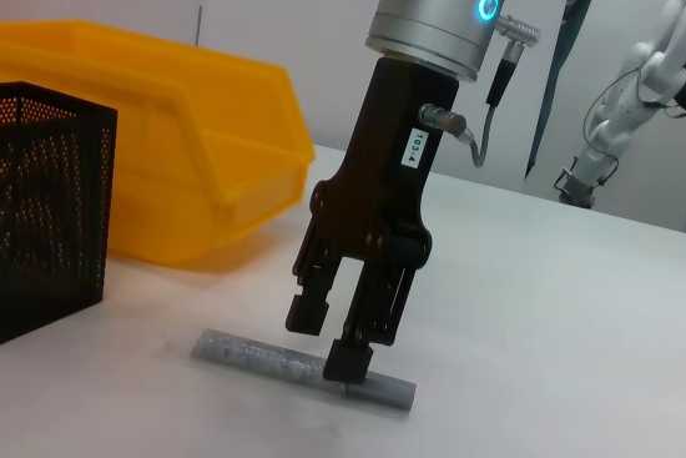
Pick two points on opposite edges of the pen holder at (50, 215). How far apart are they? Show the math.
True size ≈ 12.1 cm
Edges: (58, 92), (58, 320)
Size in pixels = 320 - 92 = 228 px
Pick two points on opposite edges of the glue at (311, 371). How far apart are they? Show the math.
True size ≈ 11.3 cm
Edges: (196, 342), (413, 398)
Size in pixels = √((413 - 196)² + (398 - 342)²) = 224 px
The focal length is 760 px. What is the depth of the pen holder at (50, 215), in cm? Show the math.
Distance from the camera = focal length × true size / size in pixels = 760 × 12.1 / 228 = 40.3 cm
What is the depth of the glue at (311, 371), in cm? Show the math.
Distance from the camera = focal length × true size / size in pixels = 760 × 11.3 / 224 = 38.3 cm
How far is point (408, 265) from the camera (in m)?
0.325
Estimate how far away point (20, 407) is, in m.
0.326
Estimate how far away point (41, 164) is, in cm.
36.1
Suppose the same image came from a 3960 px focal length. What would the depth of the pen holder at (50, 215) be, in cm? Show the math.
Distance from the camera = focal length × true size / size in pixels = 3960 × 12.1 / 228 = 210.2 cm
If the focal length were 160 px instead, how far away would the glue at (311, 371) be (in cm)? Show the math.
Distance from the camera = focal length × true size / size in pixels = 160 × 11.3 / 224 = 8.1 cm
